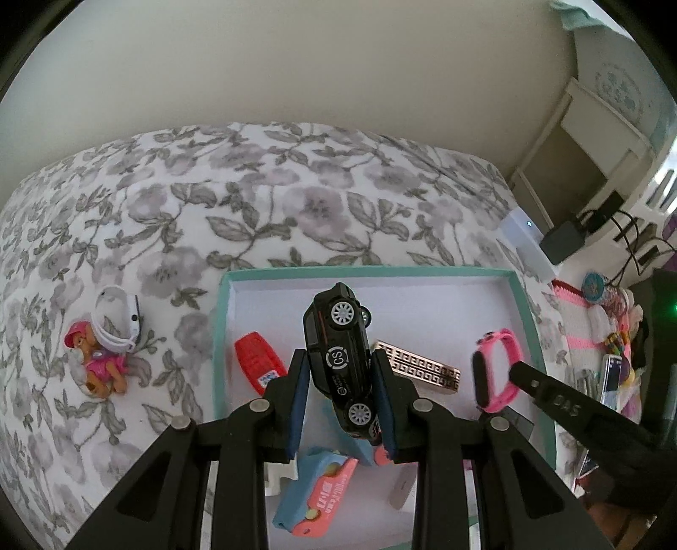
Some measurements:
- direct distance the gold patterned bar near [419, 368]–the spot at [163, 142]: 47 cm
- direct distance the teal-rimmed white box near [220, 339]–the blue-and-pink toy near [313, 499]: 13 cm
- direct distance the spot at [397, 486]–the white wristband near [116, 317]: 29 cm
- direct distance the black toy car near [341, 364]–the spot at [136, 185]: 36 cm
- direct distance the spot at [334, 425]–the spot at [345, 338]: 10 cm
